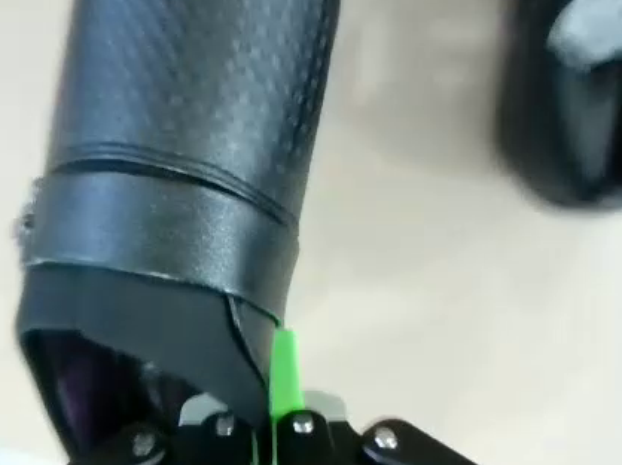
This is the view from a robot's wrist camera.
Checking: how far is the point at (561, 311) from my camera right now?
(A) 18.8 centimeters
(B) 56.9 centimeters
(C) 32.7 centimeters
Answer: C
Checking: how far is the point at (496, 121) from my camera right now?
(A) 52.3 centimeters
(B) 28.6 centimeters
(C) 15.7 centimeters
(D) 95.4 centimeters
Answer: B
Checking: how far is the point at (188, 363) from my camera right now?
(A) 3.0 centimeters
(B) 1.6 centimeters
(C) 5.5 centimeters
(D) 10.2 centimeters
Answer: D
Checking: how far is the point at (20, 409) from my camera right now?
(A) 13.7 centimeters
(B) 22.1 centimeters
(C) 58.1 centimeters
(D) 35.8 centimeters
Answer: D
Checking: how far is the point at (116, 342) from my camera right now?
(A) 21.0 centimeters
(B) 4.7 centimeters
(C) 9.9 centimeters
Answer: C
